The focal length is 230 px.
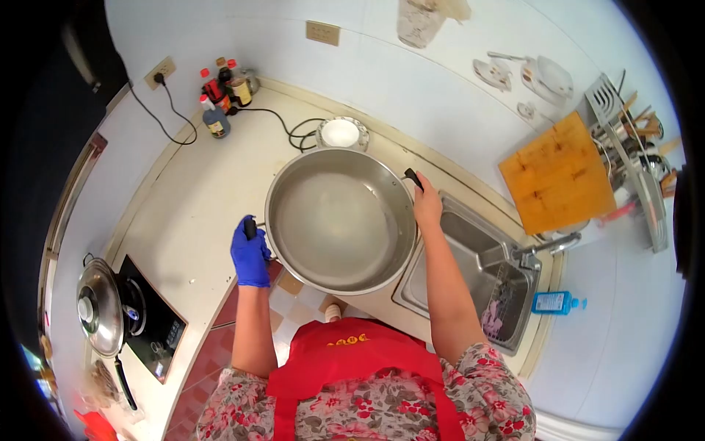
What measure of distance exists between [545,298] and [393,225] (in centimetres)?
72.6

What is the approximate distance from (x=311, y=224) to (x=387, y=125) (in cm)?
48.4

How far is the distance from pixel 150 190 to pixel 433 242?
103.9 centimetres

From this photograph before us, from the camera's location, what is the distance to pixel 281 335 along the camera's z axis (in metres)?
1.220

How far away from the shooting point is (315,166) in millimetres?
593

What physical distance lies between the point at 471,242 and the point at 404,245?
2.385 ft

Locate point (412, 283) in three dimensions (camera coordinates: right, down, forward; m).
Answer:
(0.215, 0.198, 0.701)

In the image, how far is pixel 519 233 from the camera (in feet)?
2.383

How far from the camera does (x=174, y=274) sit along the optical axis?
616mm

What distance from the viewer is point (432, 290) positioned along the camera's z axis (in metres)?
0.405

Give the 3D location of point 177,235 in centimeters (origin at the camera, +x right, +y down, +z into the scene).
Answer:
(-61.4, 4.4, 65.3)

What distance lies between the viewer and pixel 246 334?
31.5cm

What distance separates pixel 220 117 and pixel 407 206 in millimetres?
728

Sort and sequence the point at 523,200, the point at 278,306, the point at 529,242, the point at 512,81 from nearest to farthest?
the point at 512,81 < the point at 523,200 < the point at 529,242 < the point at 278,306

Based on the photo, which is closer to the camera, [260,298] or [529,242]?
[260,298]

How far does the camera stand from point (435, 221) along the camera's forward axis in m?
0.454

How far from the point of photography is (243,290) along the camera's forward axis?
0.334 m

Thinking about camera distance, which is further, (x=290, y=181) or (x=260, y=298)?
(x=290, y=181)

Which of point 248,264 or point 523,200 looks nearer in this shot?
point 248,264

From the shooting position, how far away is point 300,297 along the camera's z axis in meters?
1.310

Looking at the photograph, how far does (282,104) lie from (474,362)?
990 millimetres

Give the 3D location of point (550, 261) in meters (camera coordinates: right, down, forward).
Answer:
(0.975, 0.185, 0.737)

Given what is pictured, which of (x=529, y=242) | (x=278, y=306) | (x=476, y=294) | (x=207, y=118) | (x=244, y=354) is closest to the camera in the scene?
(x=244, y=354)
